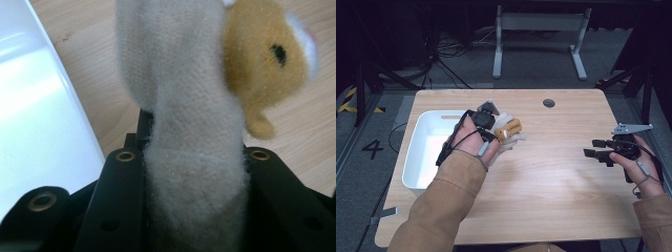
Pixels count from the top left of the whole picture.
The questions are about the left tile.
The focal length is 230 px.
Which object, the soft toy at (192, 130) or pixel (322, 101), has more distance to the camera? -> Pixel (322, 101) is the more distant one.
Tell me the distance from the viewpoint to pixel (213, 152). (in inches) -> It's roughly 2.7in from the lens.
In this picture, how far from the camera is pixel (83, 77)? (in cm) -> It's roughly 26.1cm from the lens.
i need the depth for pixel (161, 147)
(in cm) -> Looks like 7.5cm.
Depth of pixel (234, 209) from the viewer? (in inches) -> Its depth is about 2.7in.
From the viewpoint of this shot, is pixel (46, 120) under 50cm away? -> yes
